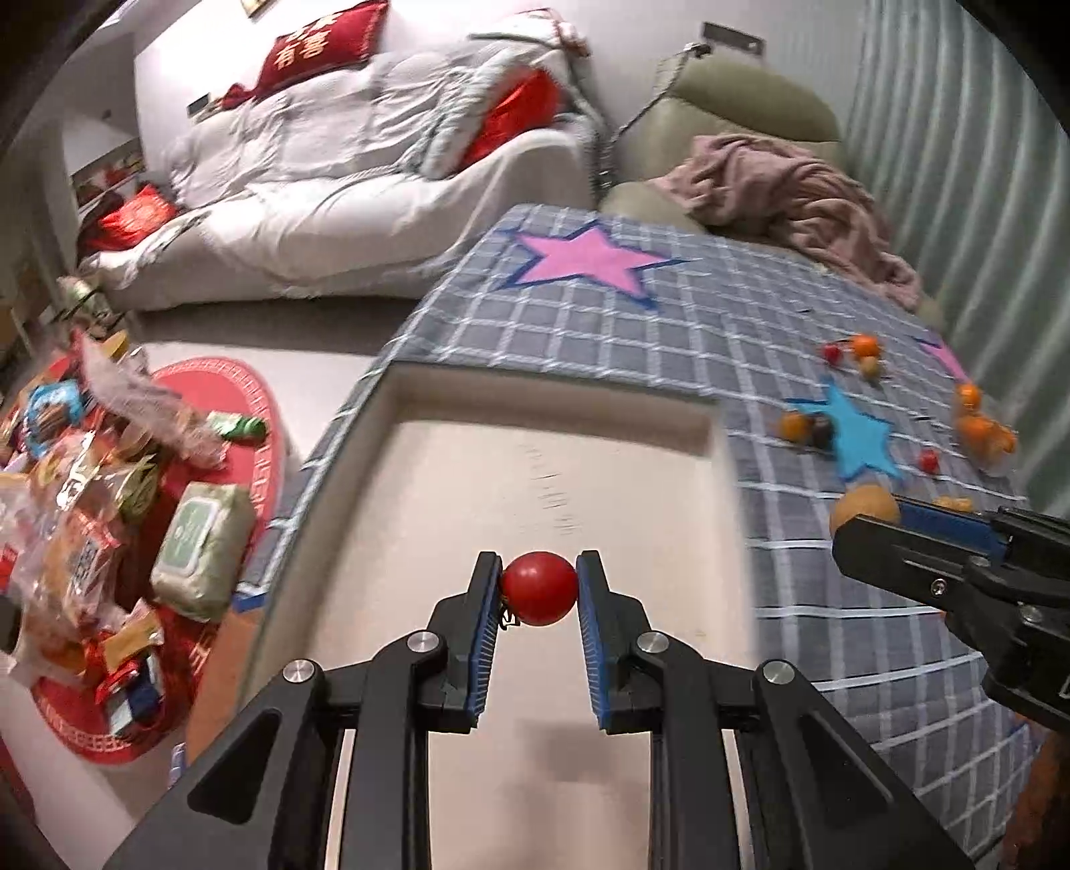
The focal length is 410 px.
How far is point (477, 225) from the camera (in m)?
0.841
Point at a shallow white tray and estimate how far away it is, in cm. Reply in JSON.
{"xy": [550, 403], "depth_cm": 25.0}
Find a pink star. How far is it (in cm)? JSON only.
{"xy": [588, 256], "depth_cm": 43.0}
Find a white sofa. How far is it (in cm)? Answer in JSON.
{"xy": [335, 174], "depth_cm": 118.8}
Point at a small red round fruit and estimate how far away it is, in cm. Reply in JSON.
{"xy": [540, 587], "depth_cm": 10.9}
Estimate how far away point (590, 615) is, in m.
0.092
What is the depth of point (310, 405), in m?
1.033
